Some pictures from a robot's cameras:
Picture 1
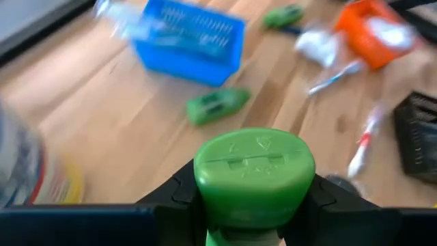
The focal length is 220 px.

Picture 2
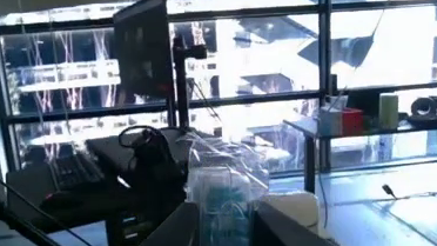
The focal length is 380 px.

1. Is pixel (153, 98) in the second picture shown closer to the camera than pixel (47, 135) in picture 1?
Nope.
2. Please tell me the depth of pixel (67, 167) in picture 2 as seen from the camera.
129.2cm.
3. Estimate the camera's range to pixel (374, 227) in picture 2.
272.4cm.
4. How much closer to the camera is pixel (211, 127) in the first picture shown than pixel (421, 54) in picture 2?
347.2cm.
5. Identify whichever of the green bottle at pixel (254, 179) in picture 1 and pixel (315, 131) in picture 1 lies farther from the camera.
Pixel (315, 131) in picture 1.
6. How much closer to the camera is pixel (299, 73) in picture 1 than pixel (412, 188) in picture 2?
292.0cm.
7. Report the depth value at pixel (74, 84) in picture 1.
31.3cm.
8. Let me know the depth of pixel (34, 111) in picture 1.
28.3cm.
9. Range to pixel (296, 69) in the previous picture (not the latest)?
42.9cm.
